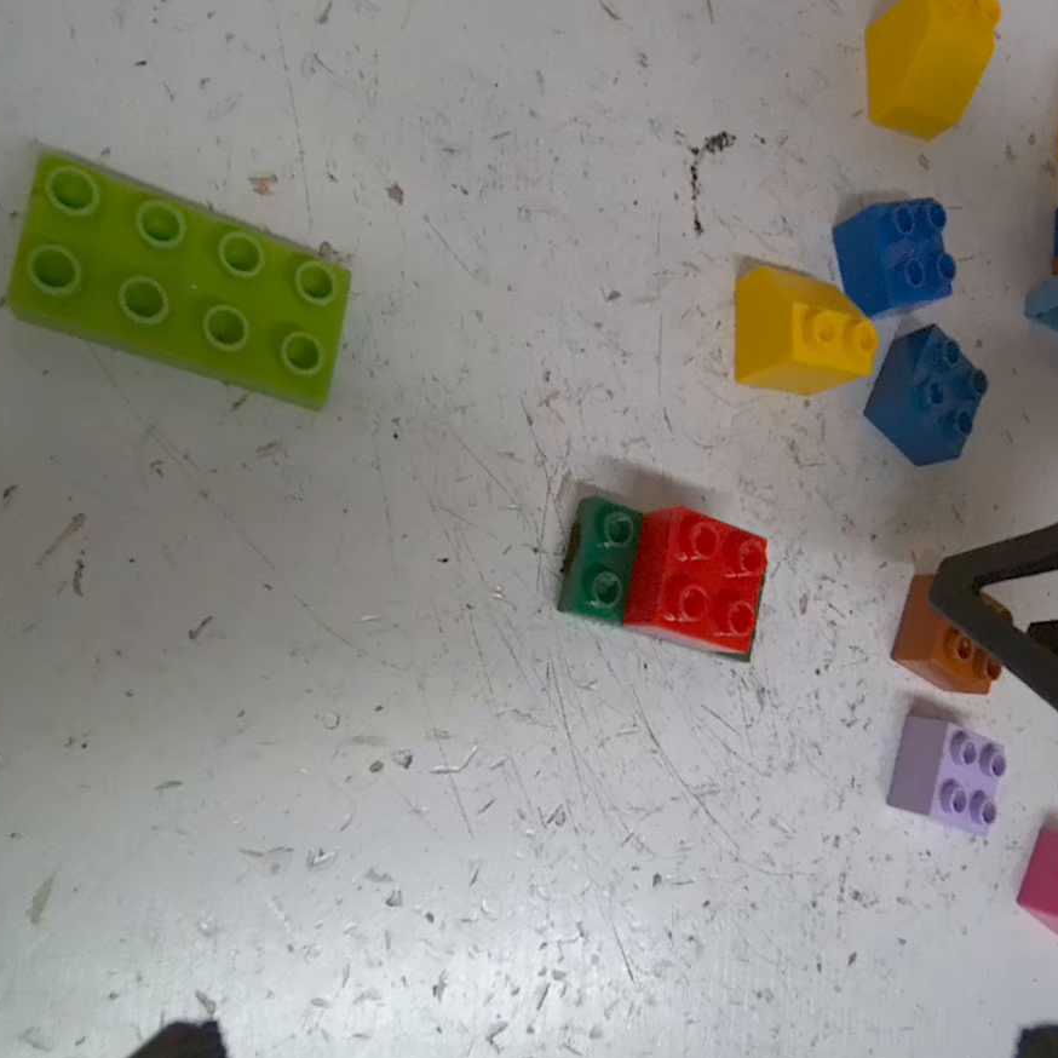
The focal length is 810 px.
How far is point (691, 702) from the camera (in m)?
0.250
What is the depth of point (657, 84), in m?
0.247
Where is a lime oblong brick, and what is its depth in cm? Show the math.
Position in the image: (179, 282)
Endpoints: (157, 361), (204, 208)
Size in the image = √((204 - 157)² + (361 - 208)²) = 160 px
True size ≈ 3.4 cm
Distance from the camera = focal length × true size / size in the image = 810 × 3.4 / 160 = 17.2 cm
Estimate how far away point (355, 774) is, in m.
0.202
